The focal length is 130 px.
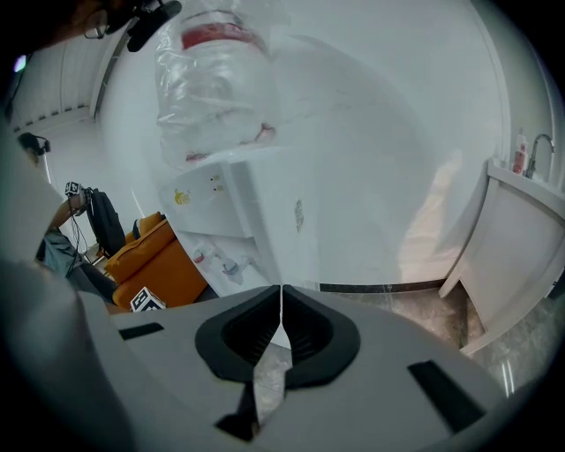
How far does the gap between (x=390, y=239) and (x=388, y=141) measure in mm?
382

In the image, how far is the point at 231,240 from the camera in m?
0.241

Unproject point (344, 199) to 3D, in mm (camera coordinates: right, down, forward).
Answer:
(222, -84, 454)

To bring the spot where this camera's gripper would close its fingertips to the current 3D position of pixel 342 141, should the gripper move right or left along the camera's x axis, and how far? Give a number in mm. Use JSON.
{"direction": "right", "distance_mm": 196}

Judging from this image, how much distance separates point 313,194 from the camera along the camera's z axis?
1.557ft

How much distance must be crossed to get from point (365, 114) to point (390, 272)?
69.7 cm

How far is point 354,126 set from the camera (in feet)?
1.088

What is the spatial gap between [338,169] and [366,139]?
0.135m

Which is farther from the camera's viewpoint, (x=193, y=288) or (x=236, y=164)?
(x=193, y=288)

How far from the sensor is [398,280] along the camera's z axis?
21.85 inches

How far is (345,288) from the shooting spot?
25.63 inches

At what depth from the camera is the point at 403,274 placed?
53.0cm

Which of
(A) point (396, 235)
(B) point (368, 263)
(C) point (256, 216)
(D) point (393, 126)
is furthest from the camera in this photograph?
(B) point (368, 263)

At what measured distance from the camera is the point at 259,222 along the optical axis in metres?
0.147

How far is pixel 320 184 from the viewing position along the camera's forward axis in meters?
0.450

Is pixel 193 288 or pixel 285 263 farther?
pixel 193 288

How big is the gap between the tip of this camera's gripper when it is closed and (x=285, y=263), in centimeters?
9.5

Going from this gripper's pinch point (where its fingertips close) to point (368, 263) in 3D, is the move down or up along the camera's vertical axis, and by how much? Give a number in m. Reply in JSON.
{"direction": "down", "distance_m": 0.138}

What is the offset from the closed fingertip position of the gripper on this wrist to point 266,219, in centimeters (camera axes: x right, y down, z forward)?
(-1.2, -5.7, 3.9)

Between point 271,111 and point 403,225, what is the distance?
0.649 metres

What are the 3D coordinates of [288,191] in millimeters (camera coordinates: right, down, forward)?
(7, -50, 203)

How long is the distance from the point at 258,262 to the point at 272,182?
0.154 metres

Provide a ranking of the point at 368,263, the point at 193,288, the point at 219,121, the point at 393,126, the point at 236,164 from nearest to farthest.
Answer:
the point at 236,164
the point at 219,121
the point at 393,126
the point at 368,263
the point at 193,288

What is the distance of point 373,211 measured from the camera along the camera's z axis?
442 millimetres

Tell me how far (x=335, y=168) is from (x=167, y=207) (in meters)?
0.477

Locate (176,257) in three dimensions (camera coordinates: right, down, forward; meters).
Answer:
(-0.613, 0.195, 0.630)

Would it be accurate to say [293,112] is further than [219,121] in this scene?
Yes
